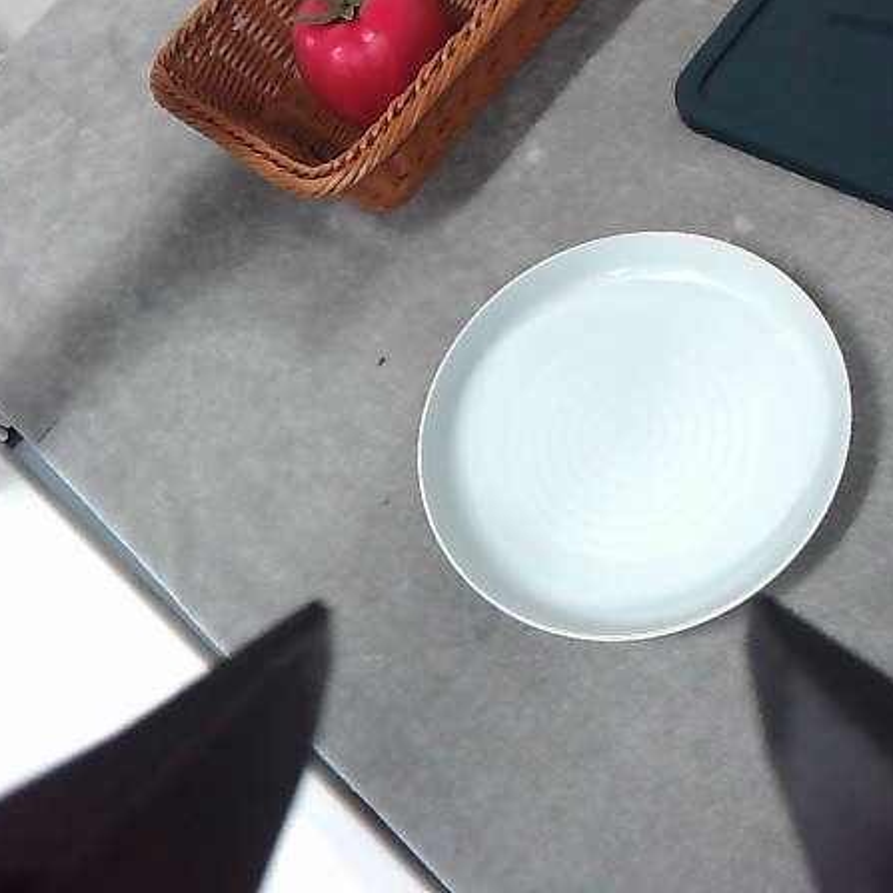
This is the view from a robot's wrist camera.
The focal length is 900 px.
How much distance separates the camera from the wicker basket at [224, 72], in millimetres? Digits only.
547
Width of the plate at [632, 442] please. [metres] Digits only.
0.18
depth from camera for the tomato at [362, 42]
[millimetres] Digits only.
462
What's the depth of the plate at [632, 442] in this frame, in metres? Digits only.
0.39
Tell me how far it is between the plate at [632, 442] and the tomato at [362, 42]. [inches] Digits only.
10
